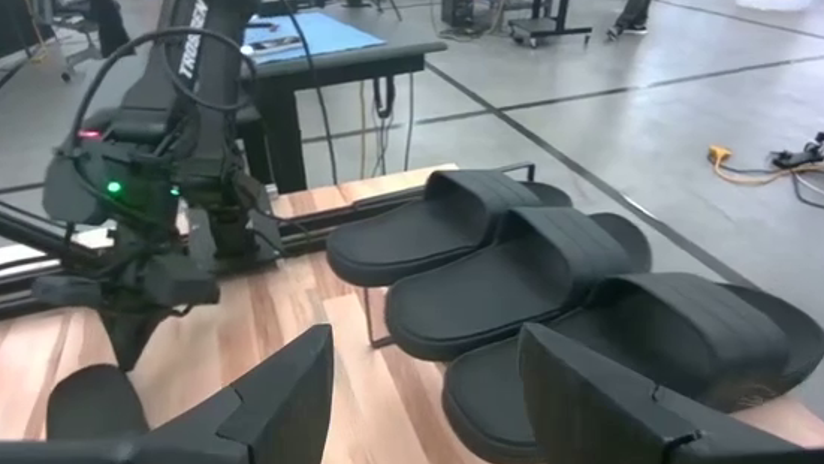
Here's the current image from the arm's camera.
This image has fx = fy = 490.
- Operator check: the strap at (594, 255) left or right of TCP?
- Right.
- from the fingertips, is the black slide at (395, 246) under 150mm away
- No.
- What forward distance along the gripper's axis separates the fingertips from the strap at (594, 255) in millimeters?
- 234mm.
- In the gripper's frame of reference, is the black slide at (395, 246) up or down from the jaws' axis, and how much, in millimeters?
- 77mm down.
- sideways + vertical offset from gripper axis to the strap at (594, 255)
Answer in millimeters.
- 143mm right; 65mm down.
